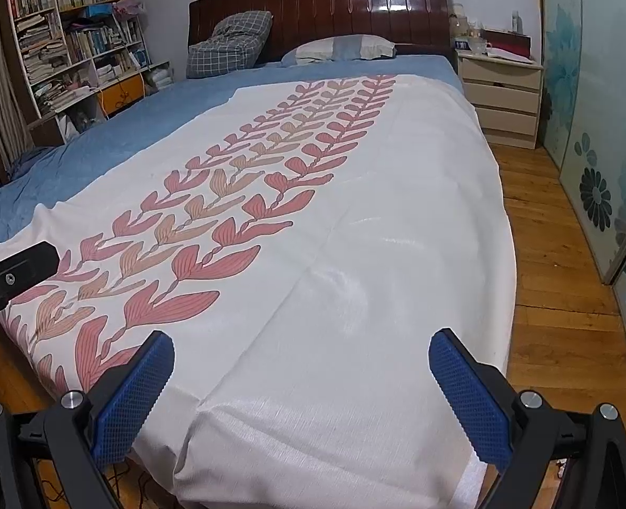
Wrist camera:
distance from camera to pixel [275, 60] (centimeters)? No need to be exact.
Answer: 185
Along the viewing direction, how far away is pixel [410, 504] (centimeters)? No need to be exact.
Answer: 14
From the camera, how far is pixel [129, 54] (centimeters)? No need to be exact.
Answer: 202
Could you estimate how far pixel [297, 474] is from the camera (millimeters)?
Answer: 153
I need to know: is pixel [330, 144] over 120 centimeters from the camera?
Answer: no
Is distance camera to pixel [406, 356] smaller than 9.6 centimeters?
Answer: no
